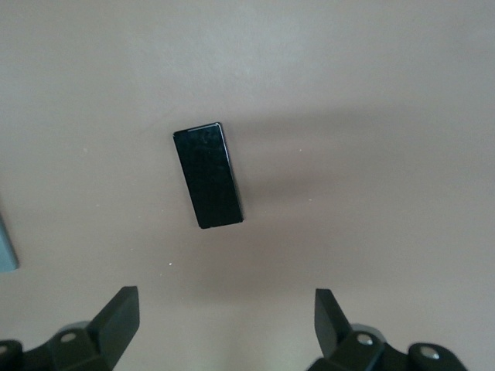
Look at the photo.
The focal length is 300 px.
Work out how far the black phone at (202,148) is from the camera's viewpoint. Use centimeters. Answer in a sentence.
From where the picture was taken, the black phone at (202,148) is about 43.9 cm away.
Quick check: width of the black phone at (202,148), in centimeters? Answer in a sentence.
The span of the black phone at (202,148) from edge to edge is 7.1 cm.
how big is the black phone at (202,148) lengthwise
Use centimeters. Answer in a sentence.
The span of the black phone at (202,148) along its longest direction is 15.5 cm.
